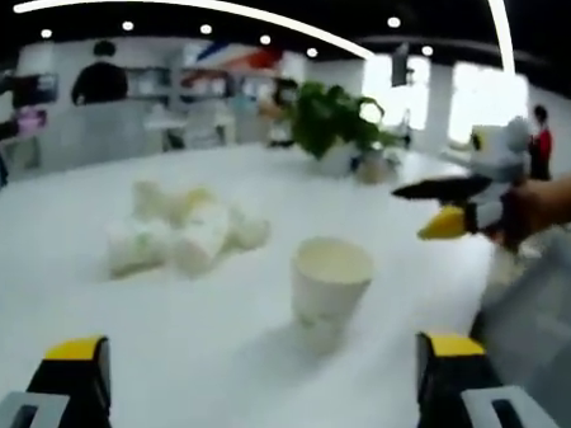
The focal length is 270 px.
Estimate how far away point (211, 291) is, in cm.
31.5
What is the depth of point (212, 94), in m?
5.18
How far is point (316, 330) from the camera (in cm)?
22.2
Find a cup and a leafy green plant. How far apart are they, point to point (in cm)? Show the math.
Cup: pixel (320, 254), depth ≈ 23.7 cm
Leafy green plant: pixel (325, 114), depth ≈ 71.9 cm
Gap in the image plane ≈ 36.7 cm
Depth gap = 71.9 - 23.7 = 48.2 cm
Total distance = sqrt(gap in the image plane^2 + depth gap^2) = sqrt(36.7^2 + 48.2^2) = 60.6 cm
